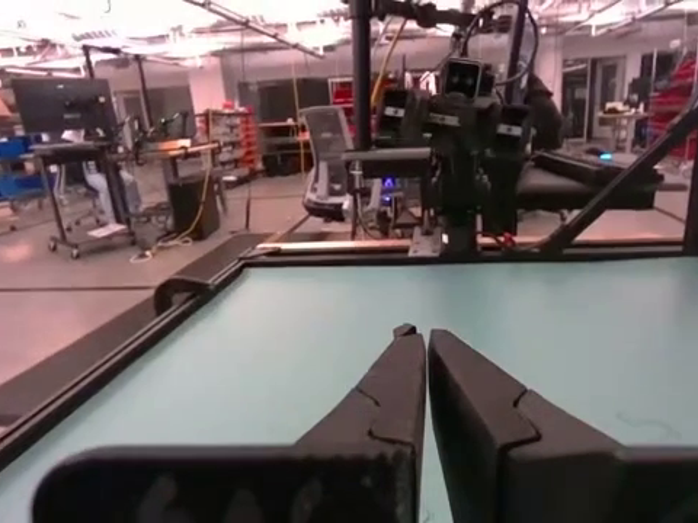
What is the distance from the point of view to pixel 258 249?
0.771 metres

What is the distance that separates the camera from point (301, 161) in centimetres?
470.7

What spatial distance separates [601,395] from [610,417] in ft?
0.084

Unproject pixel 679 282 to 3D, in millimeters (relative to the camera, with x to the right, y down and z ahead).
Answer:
(387, 25, 520)

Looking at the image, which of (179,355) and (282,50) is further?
(282,50)

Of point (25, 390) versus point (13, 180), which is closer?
point (25, 390)

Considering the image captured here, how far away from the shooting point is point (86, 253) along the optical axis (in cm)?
355.6

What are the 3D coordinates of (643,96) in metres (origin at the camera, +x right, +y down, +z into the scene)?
(2.426, -1.362, 3.690)

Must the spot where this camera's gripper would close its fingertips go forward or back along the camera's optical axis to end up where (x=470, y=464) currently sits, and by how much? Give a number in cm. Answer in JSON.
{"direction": "back", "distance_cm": 3.8}

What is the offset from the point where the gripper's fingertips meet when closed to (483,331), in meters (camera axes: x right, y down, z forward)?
(0.118, 0.051, 0.357)

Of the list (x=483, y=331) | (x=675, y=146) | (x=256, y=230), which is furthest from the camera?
(x=256, y=230)

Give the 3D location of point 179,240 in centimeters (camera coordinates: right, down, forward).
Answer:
(-125.4, -15.6, 360.4)

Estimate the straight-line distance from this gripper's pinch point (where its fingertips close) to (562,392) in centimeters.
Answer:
31.1

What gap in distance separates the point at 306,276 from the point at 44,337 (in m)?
2.253

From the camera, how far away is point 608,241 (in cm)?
65.1

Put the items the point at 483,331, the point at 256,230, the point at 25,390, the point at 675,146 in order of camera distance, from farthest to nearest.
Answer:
the point at 256,230 → the point at 25,390 → the point at 675,146 → the point at 483,331

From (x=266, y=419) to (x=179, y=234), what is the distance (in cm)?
357.9

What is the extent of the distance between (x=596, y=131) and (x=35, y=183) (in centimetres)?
511.9

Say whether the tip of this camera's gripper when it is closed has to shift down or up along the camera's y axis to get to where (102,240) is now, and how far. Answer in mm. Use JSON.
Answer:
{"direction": "up", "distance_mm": 181}

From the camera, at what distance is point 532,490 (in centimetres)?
4.9

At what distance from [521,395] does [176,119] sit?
4851mm

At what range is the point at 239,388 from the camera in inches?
16.64

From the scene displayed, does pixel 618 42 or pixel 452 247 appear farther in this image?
pixel 618 42

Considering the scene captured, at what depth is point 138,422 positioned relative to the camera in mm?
397

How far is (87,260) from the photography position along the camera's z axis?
3381 mm

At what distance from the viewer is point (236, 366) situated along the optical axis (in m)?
0.457

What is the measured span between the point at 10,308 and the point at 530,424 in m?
3.313
